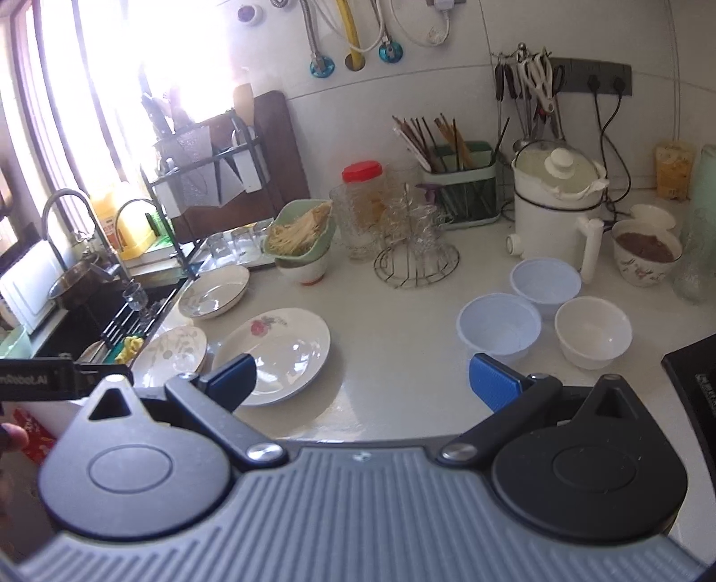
the white bowl @ (593,331) camera depth: 15.8 in.
farther from viewpoint the rose-patterned plate @ (275,354) vs the chopstick holder @ (461,188): The chopstick holder.
viewer distance to the leaf-patterned plate @ (172,352): 22.2 in.
the point at (181,95) camera depth: 20.7 in.
the point at (562,36) depth estimate: 20.3 in.
